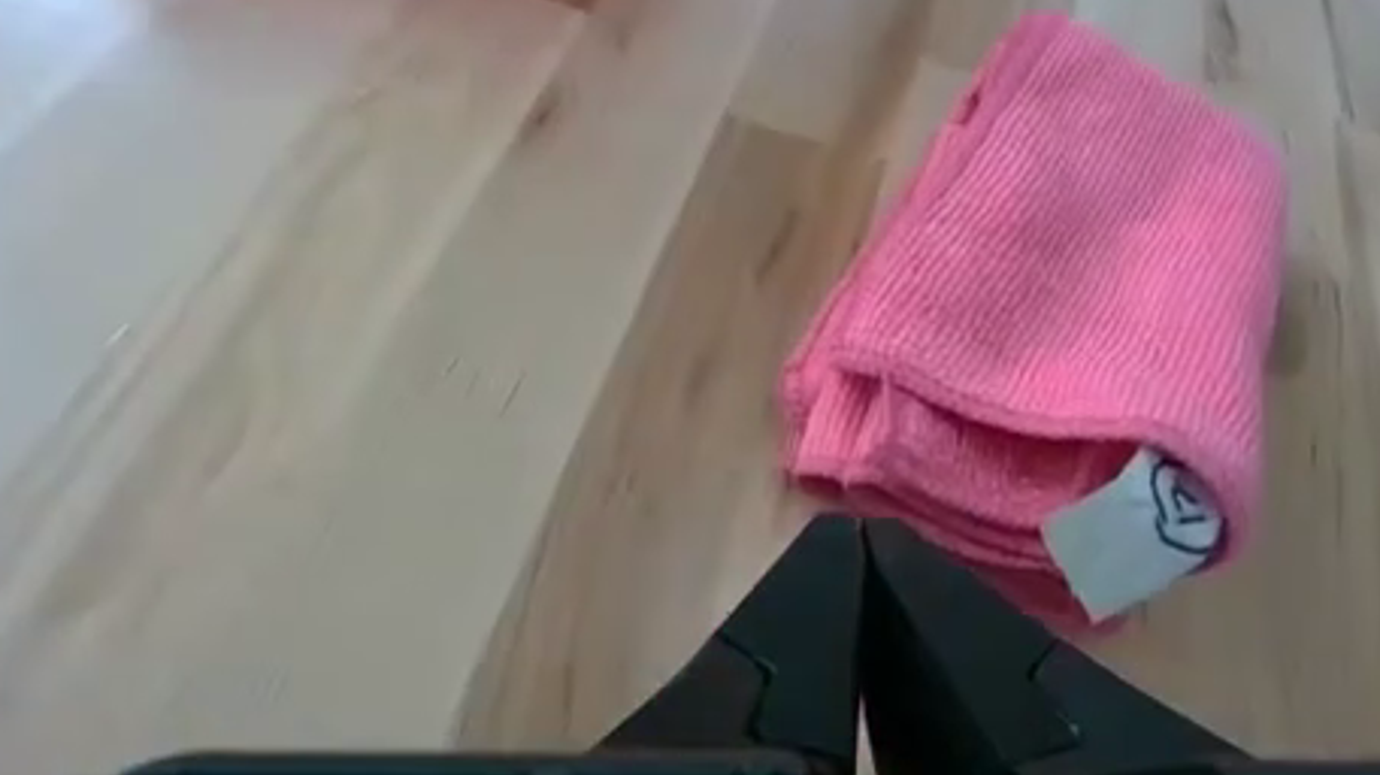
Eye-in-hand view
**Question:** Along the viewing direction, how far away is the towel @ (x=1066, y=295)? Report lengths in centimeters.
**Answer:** 19.7 centimeters

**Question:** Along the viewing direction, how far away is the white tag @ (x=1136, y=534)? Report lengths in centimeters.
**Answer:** 17.7 centimeters

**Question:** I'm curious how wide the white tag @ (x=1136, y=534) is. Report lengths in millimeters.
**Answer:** 30 millimeters

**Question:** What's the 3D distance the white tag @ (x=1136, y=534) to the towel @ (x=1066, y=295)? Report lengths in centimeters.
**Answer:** 5.0 centimeters

